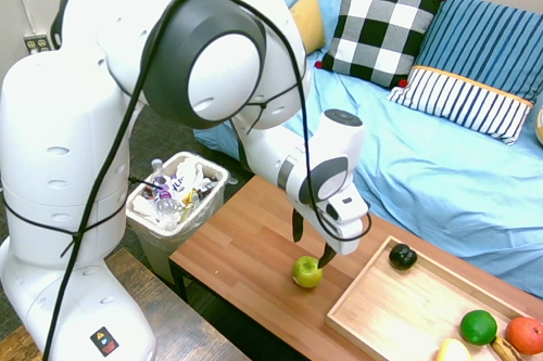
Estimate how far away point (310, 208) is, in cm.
86.6
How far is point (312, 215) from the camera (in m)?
0.865
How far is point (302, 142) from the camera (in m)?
0.711
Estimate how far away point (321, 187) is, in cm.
68.8
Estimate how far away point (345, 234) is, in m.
0.779
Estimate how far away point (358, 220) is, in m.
0.791
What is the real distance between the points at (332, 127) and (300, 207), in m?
0.240
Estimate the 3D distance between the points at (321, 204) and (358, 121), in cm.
16.6
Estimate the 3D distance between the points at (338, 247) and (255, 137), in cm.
27.5
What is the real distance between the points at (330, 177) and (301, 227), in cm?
27.5
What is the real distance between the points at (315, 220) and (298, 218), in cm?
7.4
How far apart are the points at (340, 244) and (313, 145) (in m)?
0.217
